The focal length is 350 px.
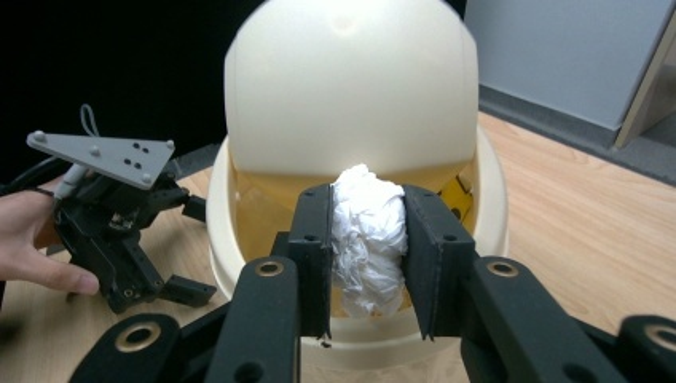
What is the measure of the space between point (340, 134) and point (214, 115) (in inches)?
56.05

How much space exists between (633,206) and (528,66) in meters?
1.331

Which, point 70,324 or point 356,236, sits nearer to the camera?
point 356,236

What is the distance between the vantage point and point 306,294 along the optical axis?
0.249ft

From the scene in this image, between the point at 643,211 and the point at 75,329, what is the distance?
50.5 centimetres

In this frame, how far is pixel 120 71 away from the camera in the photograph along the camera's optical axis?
113.2 centimetres

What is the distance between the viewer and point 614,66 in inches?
46.30

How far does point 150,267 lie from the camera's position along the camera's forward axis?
10.30 inches

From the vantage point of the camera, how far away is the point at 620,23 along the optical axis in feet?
3.639

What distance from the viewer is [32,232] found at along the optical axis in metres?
0.238

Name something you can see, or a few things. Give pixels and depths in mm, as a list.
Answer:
- crumpled white paper wad (367, 232): 90 mm
- tipped swing lid (351, 88): 107 mm

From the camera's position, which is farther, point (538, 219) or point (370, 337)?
point (538, 219)

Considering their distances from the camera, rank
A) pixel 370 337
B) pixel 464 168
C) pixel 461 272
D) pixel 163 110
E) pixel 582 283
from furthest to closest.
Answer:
pixel 163 110 → pixel 582 283 → pixel 464 168 → pixel 370 337 → pixel 461 272

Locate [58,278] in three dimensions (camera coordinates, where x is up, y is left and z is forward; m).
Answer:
(-0.059, 0.190, 0.234)

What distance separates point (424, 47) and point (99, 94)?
1.340 meters

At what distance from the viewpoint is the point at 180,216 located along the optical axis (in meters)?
0.383

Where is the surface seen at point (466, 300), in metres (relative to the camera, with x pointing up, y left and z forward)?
(-0.023, -0.027, 0.073)

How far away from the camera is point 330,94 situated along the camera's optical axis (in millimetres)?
108
